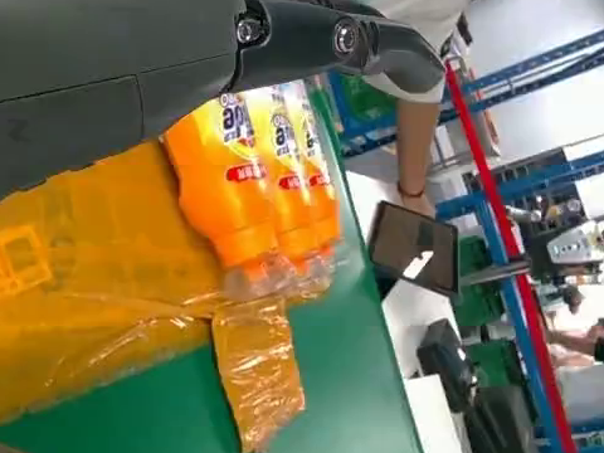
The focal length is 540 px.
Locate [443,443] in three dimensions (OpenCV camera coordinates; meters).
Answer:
(0.221, 0.339, 0.850)

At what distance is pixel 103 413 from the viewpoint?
35.0 cm

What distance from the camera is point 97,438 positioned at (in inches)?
13.42

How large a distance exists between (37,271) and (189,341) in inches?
5.73

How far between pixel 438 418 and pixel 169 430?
0.576 meters

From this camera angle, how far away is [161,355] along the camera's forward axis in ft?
1.337

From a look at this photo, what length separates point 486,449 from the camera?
1.010 m

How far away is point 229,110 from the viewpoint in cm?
43.9

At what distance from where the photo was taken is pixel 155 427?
384 mm

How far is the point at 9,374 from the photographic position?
300mm

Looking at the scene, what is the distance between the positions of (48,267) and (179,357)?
134mm

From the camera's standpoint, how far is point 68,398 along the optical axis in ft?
1.086

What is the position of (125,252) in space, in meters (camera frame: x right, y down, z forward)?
(-0.127, 0.018, 0.391)

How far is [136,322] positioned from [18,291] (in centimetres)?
9.3

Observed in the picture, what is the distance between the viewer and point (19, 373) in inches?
12.03

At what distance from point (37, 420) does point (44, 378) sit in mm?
24

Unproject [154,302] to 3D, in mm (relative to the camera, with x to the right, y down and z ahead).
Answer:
(-110, 57, 406)

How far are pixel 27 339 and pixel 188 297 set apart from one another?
5.70 inches
